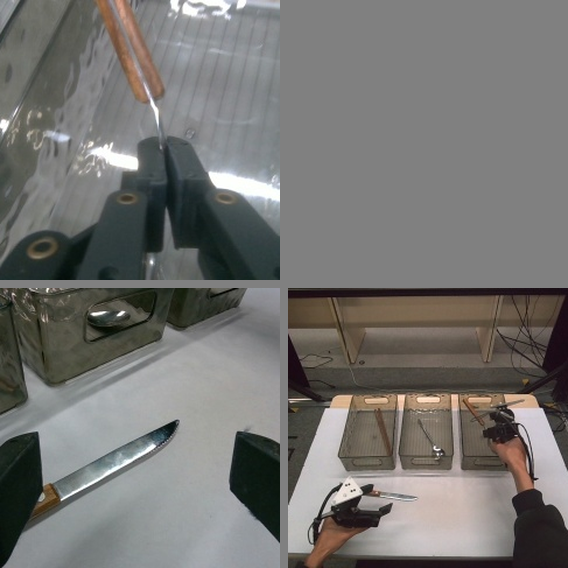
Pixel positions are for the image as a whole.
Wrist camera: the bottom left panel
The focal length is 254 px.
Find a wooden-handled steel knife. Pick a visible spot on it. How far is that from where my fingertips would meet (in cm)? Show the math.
Where the fingertips would meet: pixel (137, 445), depth ≈ 11.4 cm
Wooden-handled steel knife: pixel (114, 463), depth ≈ 17.0 cm
Forward = object depth - fingertip depth = 17.0 - 11.4 = 5.6 cm
Right of the fingertips ≈ -1.1 cm
Down from the fingertips ≈ 1.6 cm
Straight-line distance = sqrt(forward^2 + right^2 + down^2) = sqrt(5.6^2 + (-1.1)^2 + 1.6^2) = 5.9 cm
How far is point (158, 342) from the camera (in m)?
0.284
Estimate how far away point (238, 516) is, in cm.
15.4
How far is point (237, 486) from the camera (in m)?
0.093
